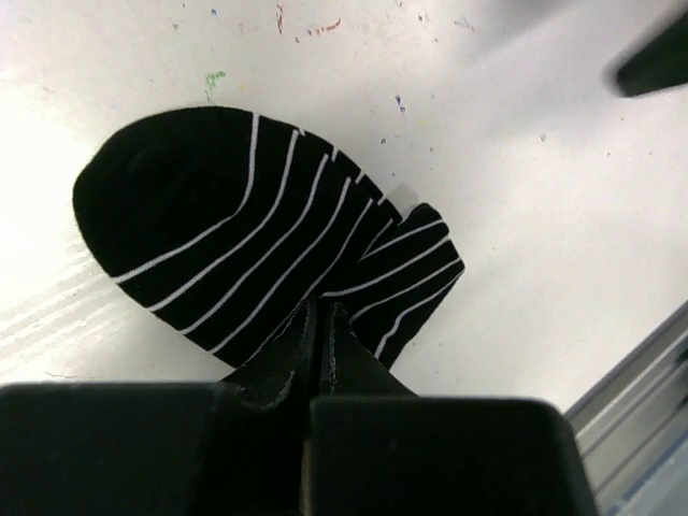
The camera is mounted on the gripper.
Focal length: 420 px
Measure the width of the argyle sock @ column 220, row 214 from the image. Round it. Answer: 8 cm
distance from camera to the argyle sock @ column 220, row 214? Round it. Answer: 14 cm
